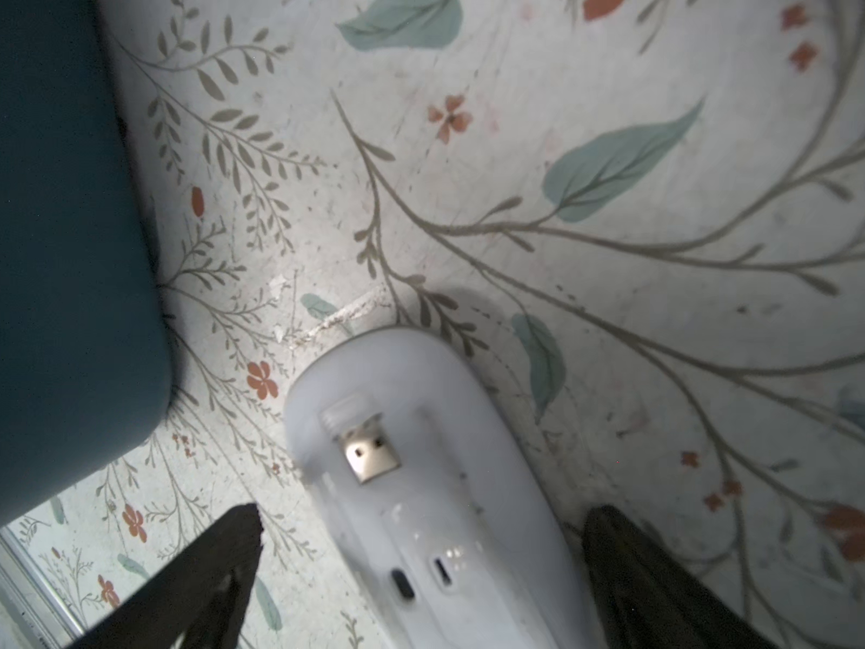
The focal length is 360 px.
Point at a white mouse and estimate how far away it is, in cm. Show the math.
Position in the image: (418, 478)
Edges: (345, 560), (526, 465)
Size in pixels = sqrt((526 - 345)^2 + (560 - 465)^2) = 204 px
Real size ≈ 5.4 cm
Distance from the camera = focal length * real size / size in pixels = 360 * 5.4 / 204 = 9.5 cm
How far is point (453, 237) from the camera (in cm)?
9.5
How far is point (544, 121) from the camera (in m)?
0.083
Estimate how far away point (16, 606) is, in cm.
26.0
